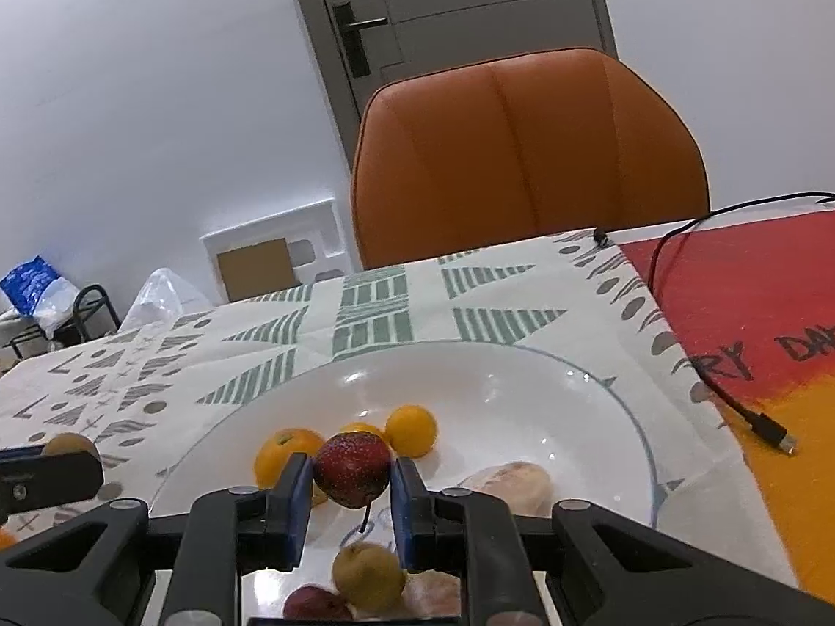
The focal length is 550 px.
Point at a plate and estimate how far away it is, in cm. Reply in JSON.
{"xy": [500, 402], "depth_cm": 24.6}
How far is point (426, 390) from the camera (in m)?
0.27
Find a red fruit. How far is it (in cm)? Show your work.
Position in the image: (354, 461)
Endpoints: (327, 494), (382, 439)
Span in the image = sqrt((382 - 327)^2 + (494 - 439)^2) = 78 px
Physical span: about 1.9 cm
Depth = focal length * physical span / span in the image = 550 * 1.9 / 78 = 13.4 cm
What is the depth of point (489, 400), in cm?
25.1
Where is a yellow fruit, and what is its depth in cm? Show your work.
Position in the image: (411, 428)
Endpoints: (385, 431), (437, 431)
Span in the image = 437 - 385 = 52 px
Physical span: about 2.4 cm
Depth = focal length * physical span / span in the image = 550 * 2.4 / 52 = 25.4 cm
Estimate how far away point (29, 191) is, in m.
1.73
